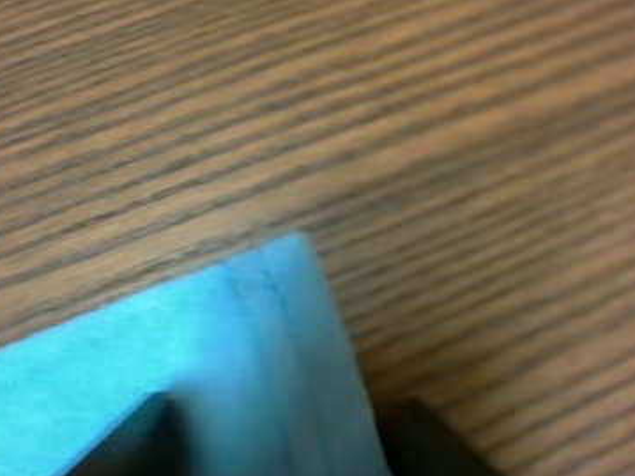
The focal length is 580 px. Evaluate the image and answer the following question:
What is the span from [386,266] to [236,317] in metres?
0.03

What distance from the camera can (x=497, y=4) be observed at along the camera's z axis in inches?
4.83

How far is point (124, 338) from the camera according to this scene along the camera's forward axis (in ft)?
0.32

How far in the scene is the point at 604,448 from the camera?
4.02 inches

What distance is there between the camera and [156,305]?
0.10 metres

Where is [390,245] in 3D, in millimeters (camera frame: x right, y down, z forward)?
(13, 1, 109)

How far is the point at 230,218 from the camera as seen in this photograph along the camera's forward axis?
0.11 meters

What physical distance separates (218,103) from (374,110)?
31 millimetres

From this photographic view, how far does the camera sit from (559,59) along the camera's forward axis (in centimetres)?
12.0

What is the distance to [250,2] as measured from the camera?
0.12 meters

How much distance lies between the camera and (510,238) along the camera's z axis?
0.361 ft

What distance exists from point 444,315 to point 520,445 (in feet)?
0.08

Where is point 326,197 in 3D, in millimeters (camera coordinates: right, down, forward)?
(2, -8, 110)

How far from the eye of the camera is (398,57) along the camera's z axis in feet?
0.39

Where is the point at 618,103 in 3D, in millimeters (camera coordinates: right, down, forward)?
(61, -27, 118)

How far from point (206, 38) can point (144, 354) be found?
65mm

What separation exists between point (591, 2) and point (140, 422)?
0.12 metres

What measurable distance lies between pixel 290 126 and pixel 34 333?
62mm
